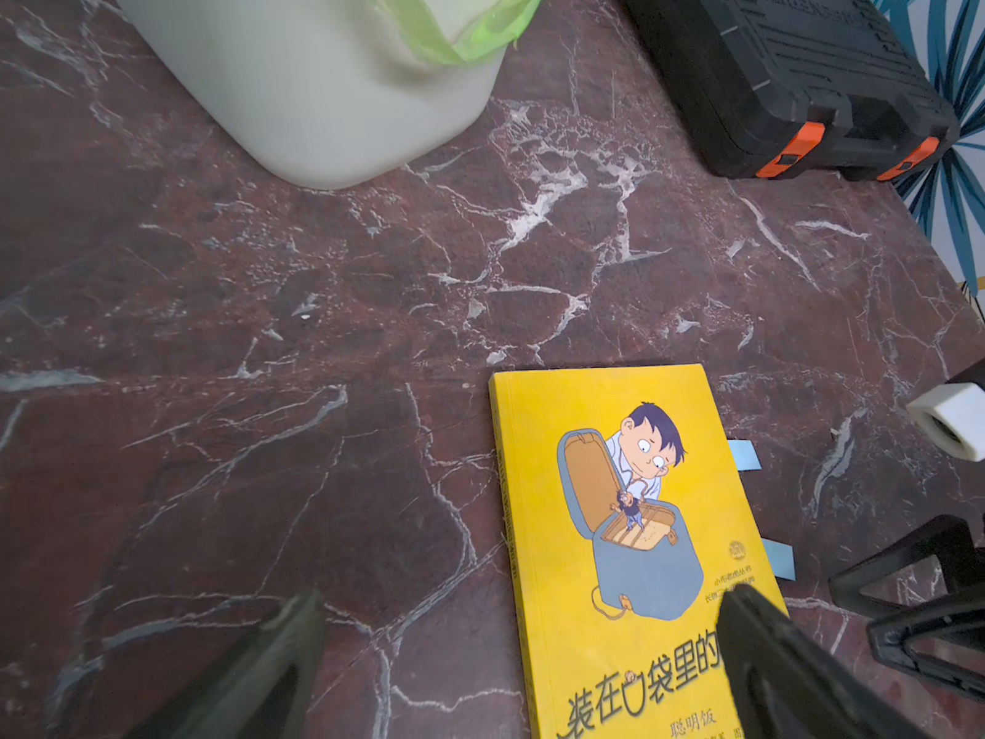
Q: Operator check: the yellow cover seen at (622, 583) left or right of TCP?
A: Right
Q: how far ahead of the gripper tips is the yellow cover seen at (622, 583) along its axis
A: 80 mm
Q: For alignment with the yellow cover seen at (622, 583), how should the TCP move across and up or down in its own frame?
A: Right by 52 mm; down by 99 mm
